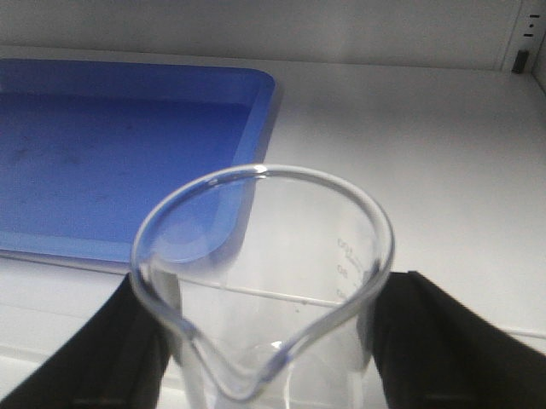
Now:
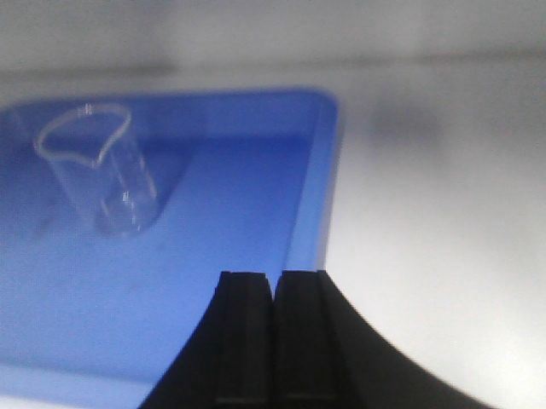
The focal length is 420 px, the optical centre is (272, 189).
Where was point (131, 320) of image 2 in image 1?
[98, 220]
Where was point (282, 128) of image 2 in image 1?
[230, 97]
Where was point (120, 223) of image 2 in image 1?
[89, 155]
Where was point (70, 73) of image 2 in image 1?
[41, 36]
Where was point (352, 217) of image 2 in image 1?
[276, 165]
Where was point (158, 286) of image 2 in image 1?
[120, 200]
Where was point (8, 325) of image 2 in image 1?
out of view
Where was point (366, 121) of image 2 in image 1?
[298, 101]
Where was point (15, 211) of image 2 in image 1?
out of view
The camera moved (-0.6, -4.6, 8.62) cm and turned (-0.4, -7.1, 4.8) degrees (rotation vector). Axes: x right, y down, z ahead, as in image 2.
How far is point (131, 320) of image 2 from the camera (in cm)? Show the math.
Match in image 1: (98, 220)
Lens distortion: small
Corrected for the turn = (98, 220) rotated by (0.4, 7.1, -4.8) degrees = (159, 228)
Shift in y = 228 − 320 = -92 px
Pixels from centre = 228 − 189 = 39 px
Depth = (focal length × move down − pixels from centre × move ahead) ÷ shift = (420 × (-4.6) − 39 × 8.62) ÷ (-92) = (-1932 − 336.18) ÷ (-92) = -2268.18 ÷ (-92) = 24.7 cm
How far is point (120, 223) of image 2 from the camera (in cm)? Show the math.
Match in image 1: (89, 155)
Lens distortion: small
Corrected for the turn = (89, 155) rotated by (0.4, 7.1, -4.8) degrees = (146, 166)
Shift in y = 166 − 223 = -57 px
Pixels from centre = 166 − 189 = -23 px
Depth = (focal length × move down − pixels from centre × move ahead) ÷ shift = (420 × (-4.6) − (-23) × 8.62) ÷ (-57) = (-1932 − (-198.26)) ÷ (-57) = -1733.74 ÷ (-57) = 30.4 cm
